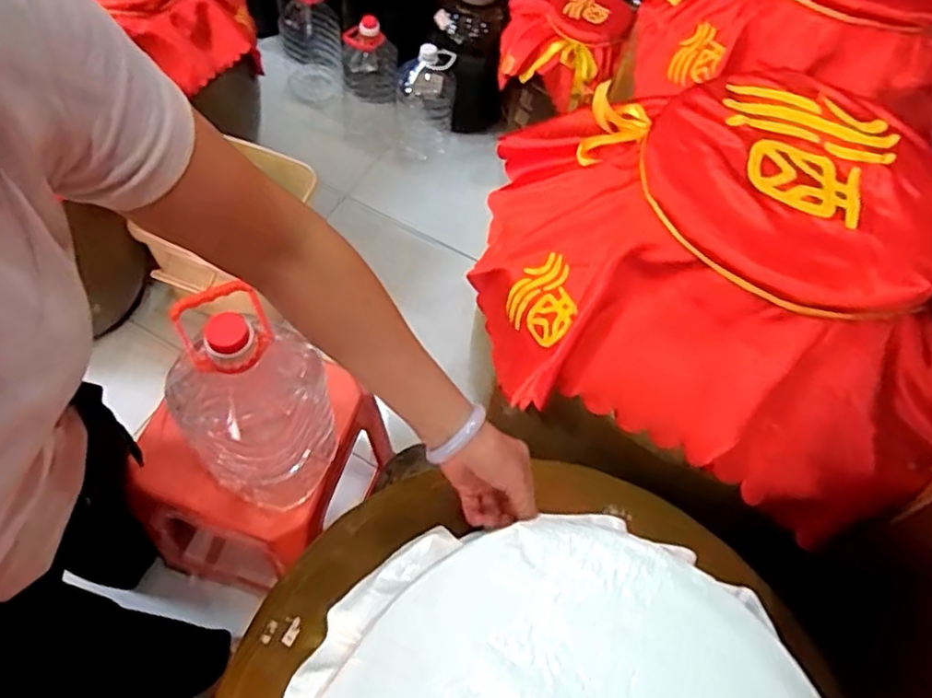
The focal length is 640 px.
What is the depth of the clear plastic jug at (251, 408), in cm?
75.8
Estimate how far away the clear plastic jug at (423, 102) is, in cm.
169.0
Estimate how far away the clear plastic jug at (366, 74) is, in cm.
169.7
